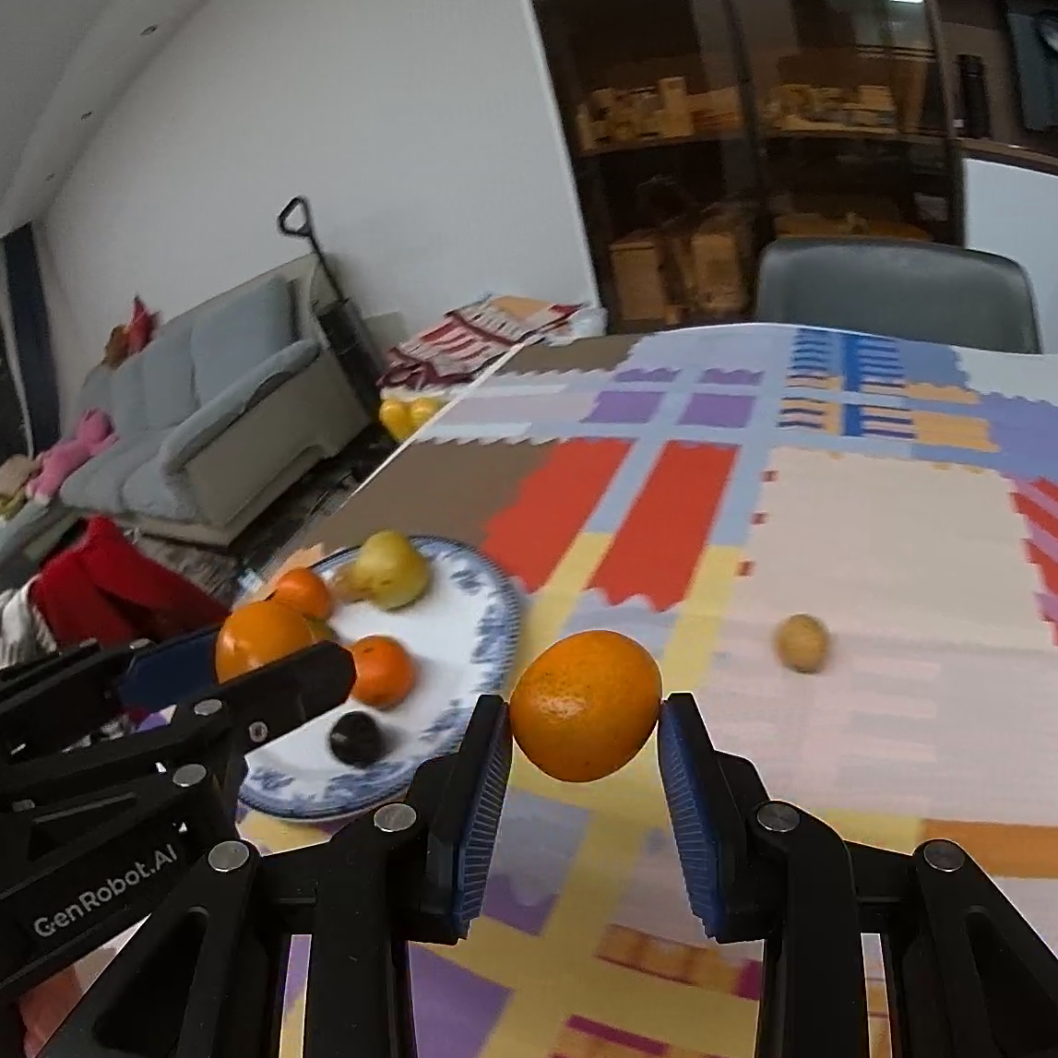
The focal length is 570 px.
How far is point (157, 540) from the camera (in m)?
2.181
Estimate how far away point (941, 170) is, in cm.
79.8
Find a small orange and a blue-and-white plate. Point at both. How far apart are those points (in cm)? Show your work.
Small orange: at (583, 707), depth: about 10.9 cm
Blue-and-white plate: at (460, 632), depth: about 32.2 cm
Gap in the image plane: about 7.3 cm
Depth gap = 32.2 - 10.9 = 21.3 cm
Total distance = sqrt(gap in the image plane^2 + depth gap^2) = sqrt(7.3^2 + 21.3^2) = 22.5 cm
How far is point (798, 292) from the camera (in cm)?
59.7
